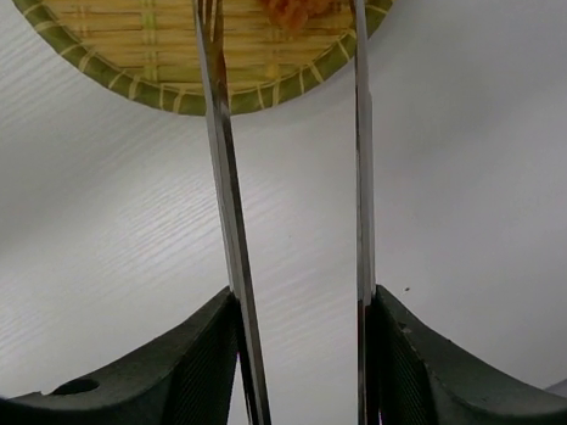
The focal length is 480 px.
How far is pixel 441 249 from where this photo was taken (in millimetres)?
261

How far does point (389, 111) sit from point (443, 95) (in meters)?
0.03

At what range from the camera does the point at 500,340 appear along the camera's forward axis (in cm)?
28.2

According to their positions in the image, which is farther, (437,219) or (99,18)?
(437,219)

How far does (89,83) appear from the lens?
0.24m

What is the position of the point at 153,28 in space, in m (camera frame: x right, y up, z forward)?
(-0.057, 0.080, 0.215)

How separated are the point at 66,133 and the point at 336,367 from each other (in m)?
0.20

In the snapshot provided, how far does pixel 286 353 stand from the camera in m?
0.29

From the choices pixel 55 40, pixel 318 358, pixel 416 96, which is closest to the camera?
pixel 55 40

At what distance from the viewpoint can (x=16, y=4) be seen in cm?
20.5

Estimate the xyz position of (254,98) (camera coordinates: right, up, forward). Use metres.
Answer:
(-0.013, 0.051, 0.217)

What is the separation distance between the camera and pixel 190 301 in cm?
27.5

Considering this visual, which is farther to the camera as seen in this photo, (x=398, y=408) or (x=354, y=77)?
(x=354, y=77)

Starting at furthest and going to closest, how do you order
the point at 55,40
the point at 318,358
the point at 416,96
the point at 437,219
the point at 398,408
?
1. the point at 318,358
2. the point at 437,219
3. the point at 416,96
4. the point at 55,40
5. the point at 398,408

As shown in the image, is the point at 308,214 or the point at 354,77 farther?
the point at 308,214

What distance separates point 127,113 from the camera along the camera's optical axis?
0.24m

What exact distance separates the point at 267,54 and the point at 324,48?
2.6cm

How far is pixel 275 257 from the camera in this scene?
0.27 meters

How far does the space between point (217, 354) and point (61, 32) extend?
16.7 cm

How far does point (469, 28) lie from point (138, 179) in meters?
0.18

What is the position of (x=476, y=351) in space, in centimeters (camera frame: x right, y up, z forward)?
(12.0, -8.6, 28.5)

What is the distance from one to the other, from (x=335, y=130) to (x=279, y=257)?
0.08 m

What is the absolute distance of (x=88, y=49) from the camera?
21.4cm
